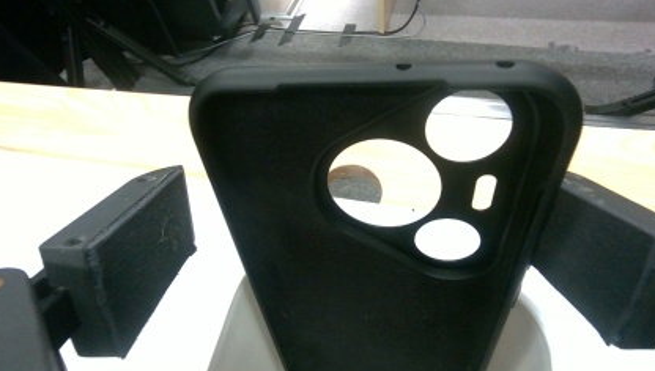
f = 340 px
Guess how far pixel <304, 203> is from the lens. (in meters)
The camera is 0.085 meters from pixel <304, 203>.
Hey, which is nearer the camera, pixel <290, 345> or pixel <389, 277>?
That's pixel <389, 277>.
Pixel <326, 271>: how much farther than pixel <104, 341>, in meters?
0.035 meters farther.
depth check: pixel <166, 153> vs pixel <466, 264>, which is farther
Pixel <166, 153>.
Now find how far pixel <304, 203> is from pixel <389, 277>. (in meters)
Approximately 0.034 meters.
